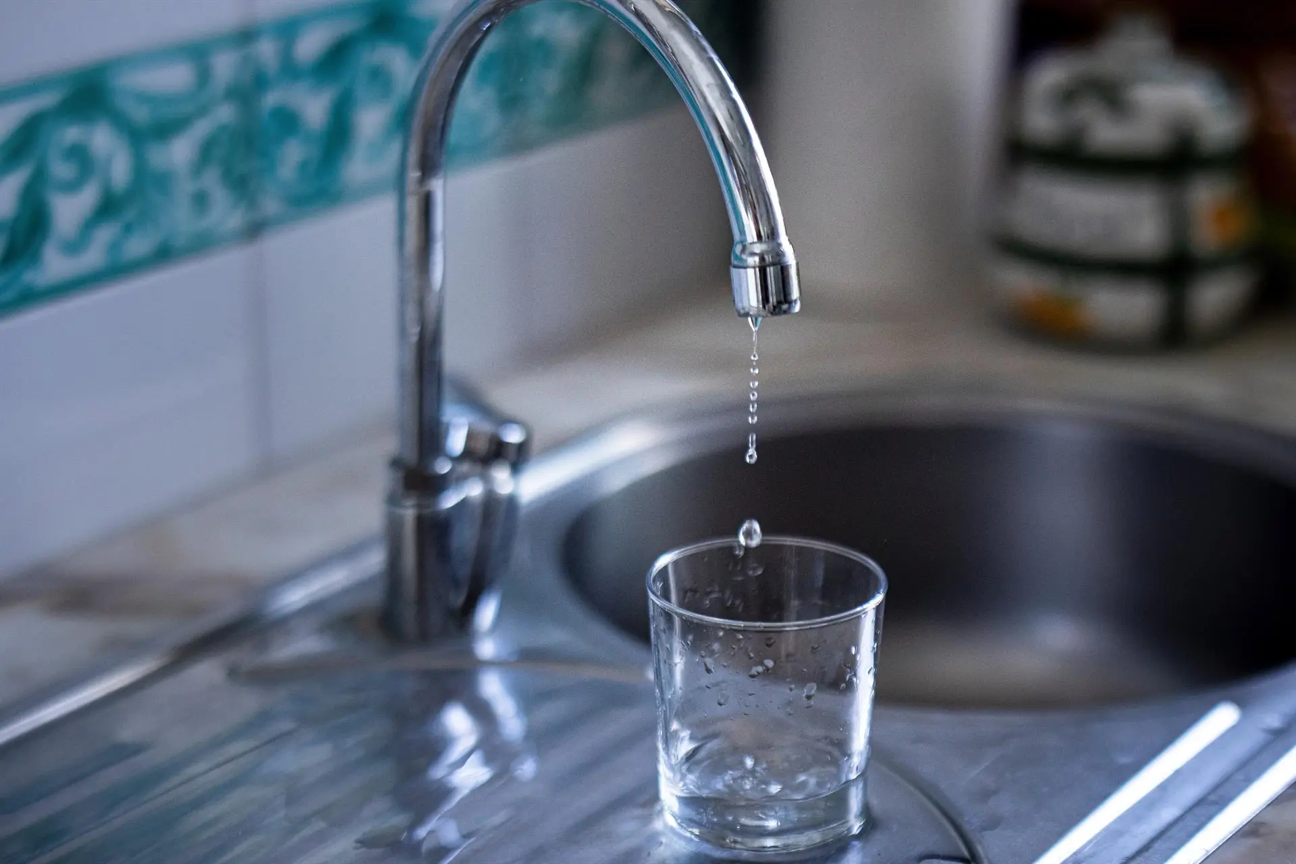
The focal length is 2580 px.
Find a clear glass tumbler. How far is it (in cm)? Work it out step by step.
Position in the image: (765, 690)
Endpoints: (762, 856), (767, 538)
Apparent size = √((767 − 762)² + (856 − 538)²) = 318 px
Real size ≈ 10.0 cm
Depth = focal length × real size ÷ apparent size = 2580 × 10.0 ÷ 318 = 81.1 cm
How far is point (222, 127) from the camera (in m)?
0.995
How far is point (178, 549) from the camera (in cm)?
97.8
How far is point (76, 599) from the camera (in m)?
0.935
